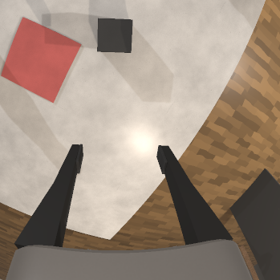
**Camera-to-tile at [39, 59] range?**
Looking through the camera, the tile at [39, 59] is about 21.6 cm away.

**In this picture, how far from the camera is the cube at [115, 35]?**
The photo places the cube at [115, 35] at a depth of 18.7 cm.

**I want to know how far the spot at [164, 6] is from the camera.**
Measured from the camera, the spot at [164, 6] is 20.8 cm away.

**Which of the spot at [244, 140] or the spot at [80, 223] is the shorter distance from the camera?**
Out of the spot at [244, 140] and the spot at [80, 223], closest to the camera is the spot at [80, 223].

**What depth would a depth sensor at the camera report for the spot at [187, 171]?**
The spot at [187, 171] lies at roughly 127.0 cm from the camera.

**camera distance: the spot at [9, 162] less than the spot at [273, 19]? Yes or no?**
yes

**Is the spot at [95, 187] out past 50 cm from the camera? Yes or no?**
no

